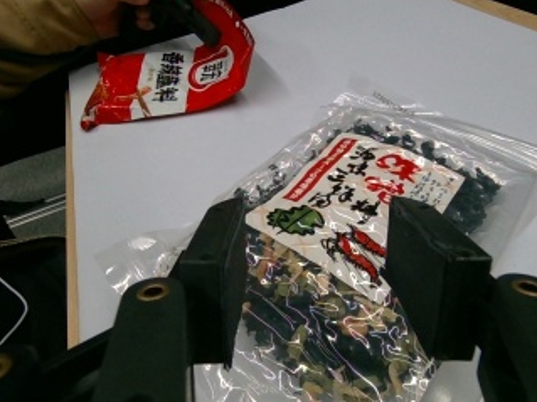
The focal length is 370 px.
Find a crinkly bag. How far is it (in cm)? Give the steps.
Location: (154, 84)
Opposite edges: (81, 123), (246, 29)
Apparent span = sqrt((246 - 81)^2 + (123 - 29)^2) = 190 px
Physical span: about 20.0 cm
Depth = focal length * physical span / apparent span = 370 * 20.0 / 190 = 38.9 cm
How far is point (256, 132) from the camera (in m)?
0.342
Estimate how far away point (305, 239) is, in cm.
21.6
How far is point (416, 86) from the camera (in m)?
0.359
